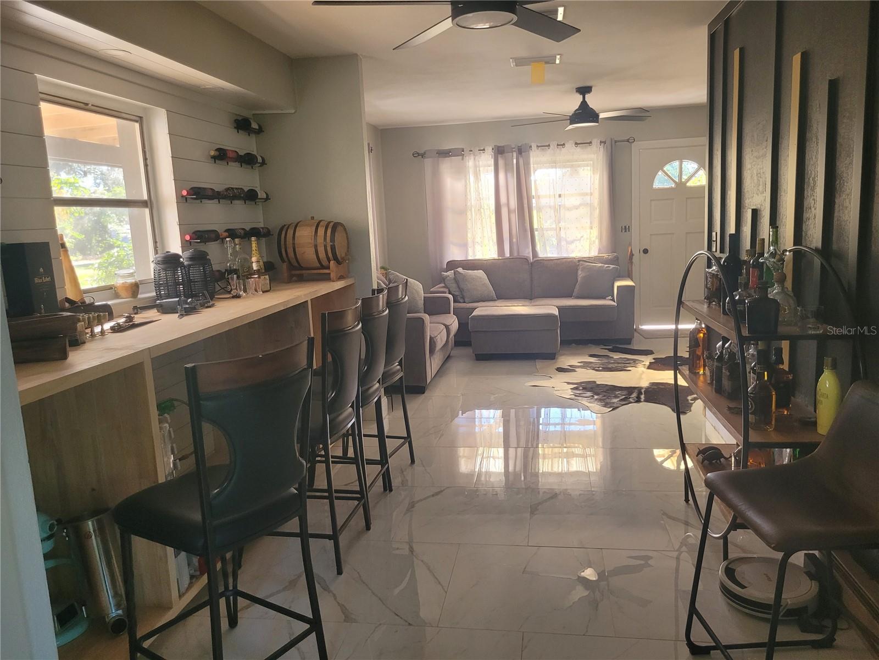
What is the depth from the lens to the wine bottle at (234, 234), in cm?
416.7
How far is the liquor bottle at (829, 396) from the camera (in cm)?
220.3
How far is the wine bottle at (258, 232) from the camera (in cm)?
430.8
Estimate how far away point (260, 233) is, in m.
4.270
